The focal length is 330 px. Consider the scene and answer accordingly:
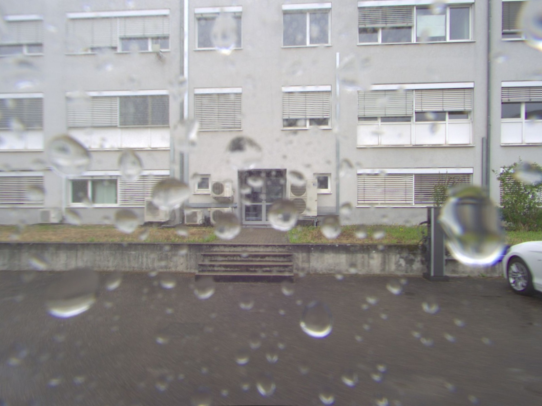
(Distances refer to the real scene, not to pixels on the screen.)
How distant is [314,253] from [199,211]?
6321 millimetres

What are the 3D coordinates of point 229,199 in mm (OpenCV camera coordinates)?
(-1611, -128, 12928)

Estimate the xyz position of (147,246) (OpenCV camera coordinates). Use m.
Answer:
(-2.85, 0.97, 7.50)

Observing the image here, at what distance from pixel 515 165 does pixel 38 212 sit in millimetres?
17265

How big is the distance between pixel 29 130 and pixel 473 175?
58.0 ft

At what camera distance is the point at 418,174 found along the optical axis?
1292 cm

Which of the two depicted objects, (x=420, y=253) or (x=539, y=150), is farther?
(x=539, y=150)

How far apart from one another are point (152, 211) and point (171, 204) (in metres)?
0.78

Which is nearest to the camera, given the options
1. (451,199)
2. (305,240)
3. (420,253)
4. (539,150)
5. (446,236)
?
(446,236)

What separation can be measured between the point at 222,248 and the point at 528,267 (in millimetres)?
5679

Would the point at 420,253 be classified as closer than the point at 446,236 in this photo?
No

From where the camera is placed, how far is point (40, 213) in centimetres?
1275

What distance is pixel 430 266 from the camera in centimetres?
695

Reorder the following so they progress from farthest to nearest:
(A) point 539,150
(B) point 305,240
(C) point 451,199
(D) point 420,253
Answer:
(A) point 539,150 → (C) point 451,199 → (B) point 305,240 → (D) point 420,253

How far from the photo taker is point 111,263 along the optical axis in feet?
24.7

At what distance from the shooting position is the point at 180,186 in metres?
12.9

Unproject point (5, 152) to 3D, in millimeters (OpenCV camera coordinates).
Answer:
(-10885, -1990, 13191)

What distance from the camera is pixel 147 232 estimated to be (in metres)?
10.0

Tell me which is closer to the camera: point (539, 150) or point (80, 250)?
point (80, 250)

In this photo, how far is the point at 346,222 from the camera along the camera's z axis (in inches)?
504

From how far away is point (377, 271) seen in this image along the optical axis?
7345 mm

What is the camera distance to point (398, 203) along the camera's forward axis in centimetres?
1293

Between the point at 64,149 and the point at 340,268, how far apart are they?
1198cm
